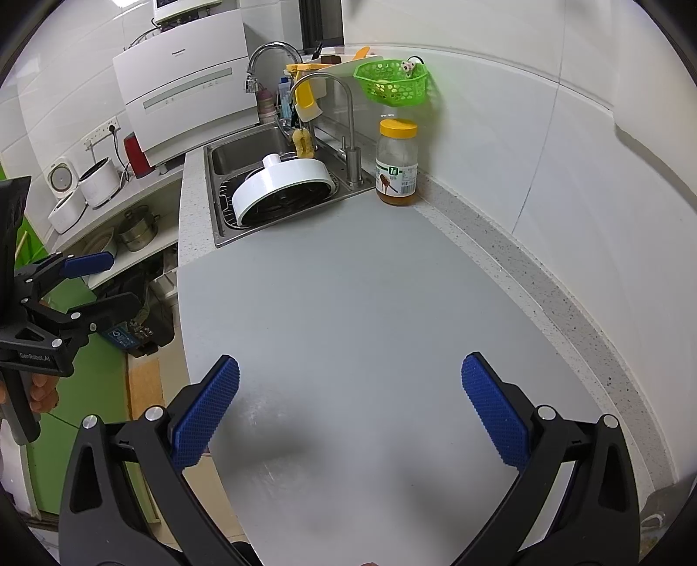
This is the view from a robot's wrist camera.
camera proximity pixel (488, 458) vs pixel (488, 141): pixel (488, 458)
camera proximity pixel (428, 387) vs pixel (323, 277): pixel (428, 387)
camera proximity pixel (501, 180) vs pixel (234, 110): pixel (501, 180)
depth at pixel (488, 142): 0.348 m
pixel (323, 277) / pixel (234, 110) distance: 0.956 m
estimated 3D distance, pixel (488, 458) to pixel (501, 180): 0.405 m
